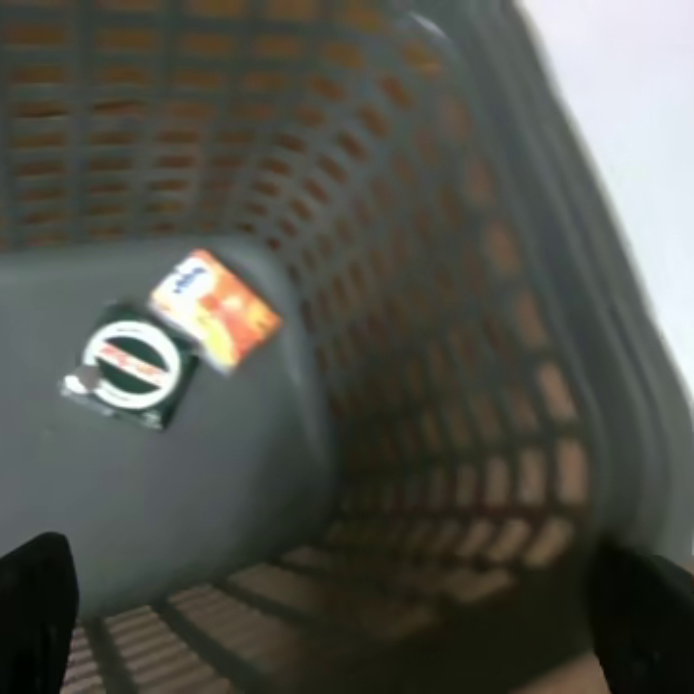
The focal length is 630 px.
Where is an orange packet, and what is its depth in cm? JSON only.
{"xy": [218, 309], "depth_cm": 42.9}
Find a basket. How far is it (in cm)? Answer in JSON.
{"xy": [631, 386], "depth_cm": 23.8}
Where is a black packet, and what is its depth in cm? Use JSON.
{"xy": [132, 367], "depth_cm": 40.0}
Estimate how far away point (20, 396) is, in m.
0.381
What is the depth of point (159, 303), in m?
0.422
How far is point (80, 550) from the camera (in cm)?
36.5
